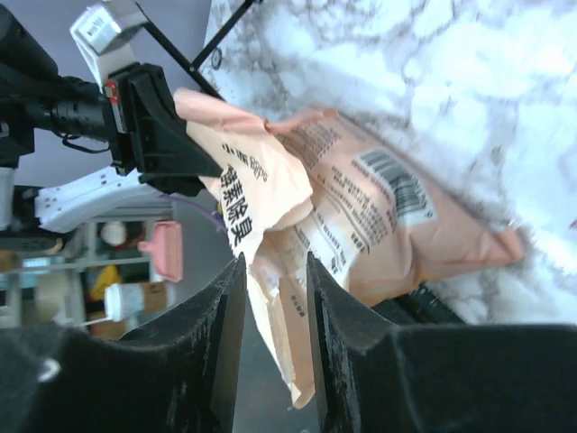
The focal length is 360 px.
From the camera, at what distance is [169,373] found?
5.6 cm

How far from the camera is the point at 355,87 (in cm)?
37.5

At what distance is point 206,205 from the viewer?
705mm

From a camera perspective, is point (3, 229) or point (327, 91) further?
point (3, 229)

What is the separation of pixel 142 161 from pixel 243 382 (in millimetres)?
431

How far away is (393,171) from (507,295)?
12.5 cm

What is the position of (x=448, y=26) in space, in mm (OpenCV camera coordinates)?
(130, -158, 288)

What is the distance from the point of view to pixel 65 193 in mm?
527

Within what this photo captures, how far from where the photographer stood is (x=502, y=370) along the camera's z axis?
0.103ft

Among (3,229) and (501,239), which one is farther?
(3,229)

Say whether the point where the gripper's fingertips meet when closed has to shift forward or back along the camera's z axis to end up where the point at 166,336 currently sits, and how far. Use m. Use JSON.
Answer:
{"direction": "back", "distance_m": 0.078}

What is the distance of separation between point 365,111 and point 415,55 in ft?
0.23

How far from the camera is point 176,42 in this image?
0.70 metres

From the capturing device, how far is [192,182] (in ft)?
1.71

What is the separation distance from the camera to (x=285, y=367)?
0.710ft

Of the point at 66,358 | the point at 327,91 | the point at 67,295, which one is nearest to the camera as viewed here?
the point at 66,358

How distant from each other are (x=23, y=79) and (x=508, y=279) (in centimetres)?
42.4

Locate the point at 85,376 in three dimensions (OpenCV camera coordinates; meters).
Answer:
(-0.023, 0.018, 0.039)

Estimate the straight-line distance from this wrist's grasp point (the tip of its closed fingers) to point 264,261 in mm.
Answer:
120

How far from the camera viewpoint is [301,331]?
0.23 meters

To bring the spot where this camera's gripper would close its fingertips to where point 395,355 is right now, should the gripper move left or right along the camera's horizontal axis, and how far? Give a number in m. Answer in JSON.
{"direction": "right", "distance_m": 0.017}

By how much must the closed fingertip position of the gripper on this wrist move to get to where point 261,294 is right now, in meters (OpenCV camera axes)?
(-0.015, 0.033, 0.095)

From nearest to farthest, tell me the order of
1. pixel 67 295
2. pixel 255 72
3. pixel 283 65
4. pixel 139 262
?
pixel 283 65 → pixel 255 72 → pixel 67 295 → pixel 139 262

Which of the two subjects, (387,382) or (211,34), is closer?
(387,382)

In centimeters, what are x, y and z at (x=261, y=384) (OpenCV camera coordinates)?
(-4.8, 26.4, 56.0)

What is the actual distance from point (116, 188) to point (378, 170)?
40.8 cm

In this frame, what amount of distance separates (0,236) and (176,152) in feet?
1.15
